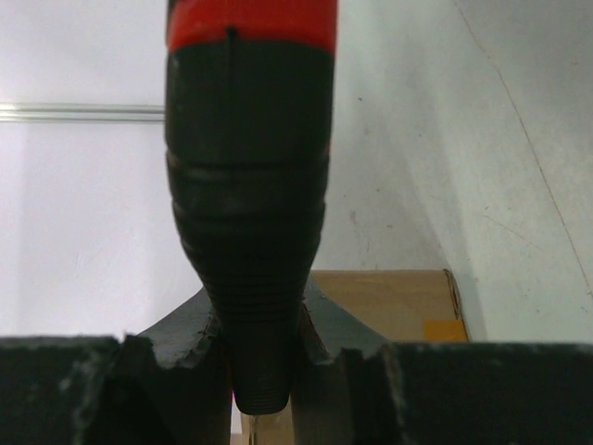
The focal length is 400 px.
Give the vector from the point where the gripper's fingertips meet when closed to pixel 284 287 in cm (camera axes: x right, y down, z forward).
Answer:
(1.1, -0.6, -7.2)

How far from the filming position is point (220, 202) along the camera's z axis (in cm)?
6.1

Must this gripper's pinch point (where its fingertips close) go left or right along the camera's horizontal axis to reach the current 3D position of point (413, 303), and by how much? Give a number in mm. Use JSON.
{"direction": "right", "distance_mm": 75}

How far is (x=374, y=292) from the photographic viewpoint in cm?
21.7

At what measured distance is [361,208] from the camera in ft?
1.073

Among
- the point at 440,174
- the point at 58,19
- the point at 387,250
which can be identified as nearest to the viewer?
the point at 440,174

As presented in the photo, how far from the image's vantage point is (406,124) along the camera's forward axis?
26.5cm

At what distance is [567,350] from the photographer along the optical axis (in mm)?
36

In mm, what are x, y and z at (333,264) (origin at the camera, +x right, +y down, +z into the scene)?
(34, 40, 384)

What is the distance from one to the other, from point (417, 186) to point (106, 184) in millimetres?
743

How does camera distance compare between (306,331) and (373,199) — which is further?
(373,199)

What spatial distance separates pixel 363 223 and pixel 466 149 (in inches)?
4.74

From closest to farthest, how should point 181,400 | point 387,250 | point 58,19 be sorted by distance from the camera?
point 181,400 → point 387,250 → point 58,19

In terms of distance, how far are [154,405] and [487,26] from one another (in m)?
0.221

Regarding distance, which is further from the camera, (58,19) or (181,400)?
(58,19)

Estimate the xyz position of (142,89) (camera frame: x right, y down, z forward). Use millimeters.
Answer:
(-321, -277, 805)

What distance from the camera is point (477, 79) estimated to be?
206 mm

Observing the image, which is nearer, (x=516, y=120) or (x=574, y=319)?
(x=574, y=319)

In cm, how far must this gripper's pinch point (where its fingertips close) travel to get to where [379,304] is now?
9.0

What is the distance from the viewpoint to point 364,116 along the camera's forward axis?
31.5 centimetres

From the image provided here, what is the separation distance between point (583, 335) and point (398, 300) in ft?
0.257

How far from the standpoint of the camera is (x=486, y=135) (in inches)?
7.97

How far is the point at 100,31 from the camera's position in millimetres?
639

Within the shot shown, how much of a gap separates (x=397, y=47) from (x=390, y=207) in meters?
0.107

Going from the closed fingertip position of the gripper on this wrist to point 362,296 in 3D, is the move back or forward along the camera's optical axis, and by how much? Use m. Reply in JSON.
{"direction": "forward", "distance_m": 0.067}

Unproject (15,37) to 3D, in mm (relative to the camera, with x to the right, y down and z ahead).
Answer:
(-463, -305, 615)

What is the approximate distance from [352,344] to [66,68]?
0.824m
